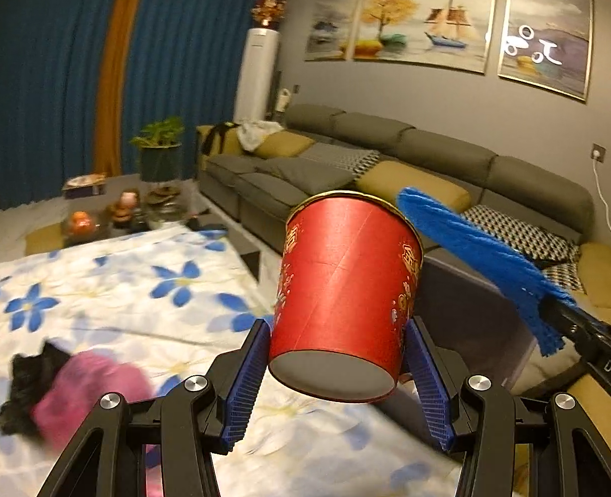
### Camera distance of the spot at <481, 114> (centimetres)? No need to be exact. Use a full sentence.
The distance from the camera to the spot at <481, 114> is 156 cm.

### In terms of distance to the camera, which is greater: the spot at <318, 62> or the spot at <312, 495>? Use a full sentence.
Between the spot at <318, 62> and the spot at <312, 495>, the one lying at greater depth is the spot at <318, 62>.

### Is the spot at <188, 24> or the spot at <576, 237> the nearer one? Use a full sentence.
Of the spot at <188, 24> and the spot at <576, 237>, the one in front from the camera's view is the spot at <576, 237>.

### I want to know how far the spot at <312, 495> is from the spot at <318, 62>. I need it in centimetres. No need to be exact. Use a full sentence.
In the real scene, the spot at <312, 495> and the spot at <318, 62> are separated by 310 cm, point to point.

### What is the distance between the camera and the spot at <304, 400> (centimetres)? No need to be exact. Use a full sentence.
From the lens, the spot at <304, 400> is about 26 cm away.

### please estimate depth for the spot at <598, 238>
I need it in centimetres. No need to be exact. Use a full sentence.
The spot at <598, 238> has a depth from the camera of 111 cm.

